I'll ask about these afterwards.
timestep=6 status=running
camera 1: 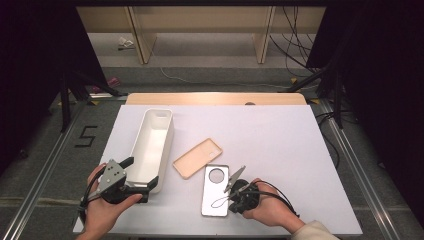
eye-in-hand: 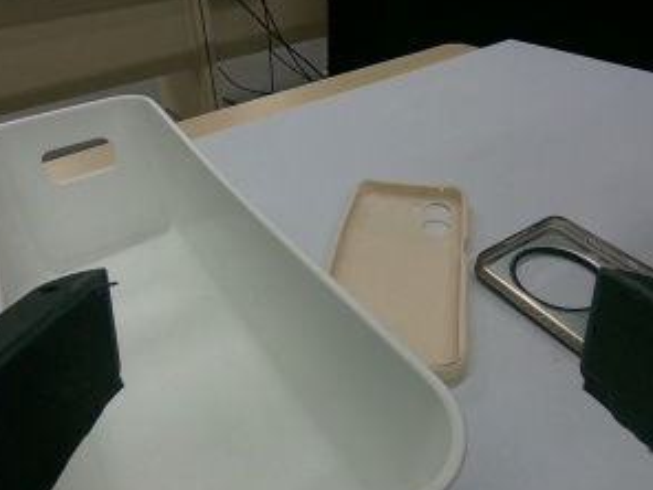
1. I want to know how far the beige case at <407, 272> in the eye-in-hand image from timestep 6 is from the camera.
approximately 0.304 meters
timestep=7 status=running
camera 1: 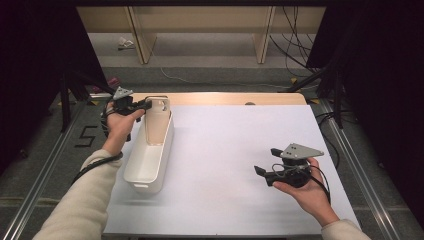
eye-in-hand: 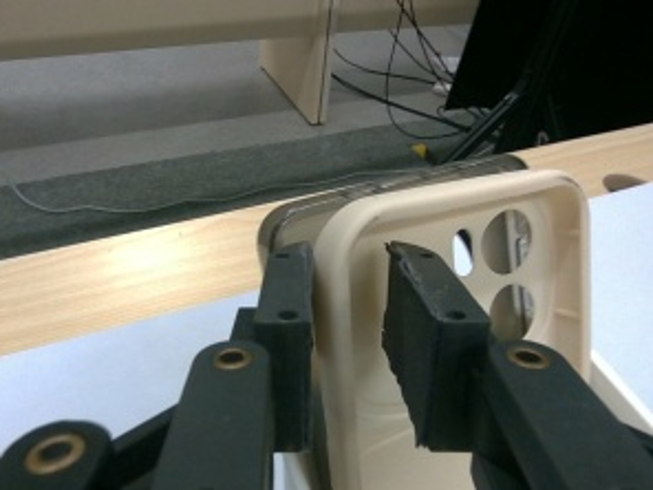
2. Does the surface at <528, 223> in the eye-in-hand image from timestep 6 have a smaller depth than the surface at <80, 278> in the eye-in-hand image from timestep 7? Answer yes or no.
no
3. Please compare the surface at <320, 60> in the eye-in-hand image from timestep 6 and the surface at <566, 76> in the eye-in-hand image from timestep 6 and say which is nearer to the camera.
the surface at <566, 76> in the eye-in-hand image from timestep 6
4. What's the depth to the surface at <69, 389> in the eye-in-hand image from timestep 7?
approximately 0.221 meters
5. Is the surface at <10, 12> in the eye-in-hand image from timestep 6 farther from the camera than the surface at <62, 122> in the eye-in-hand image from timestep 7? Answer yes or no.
no
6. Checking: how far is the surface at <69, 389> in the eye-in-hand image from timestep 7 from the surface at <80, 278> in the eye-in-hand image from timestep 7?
approximately 0.096 meters
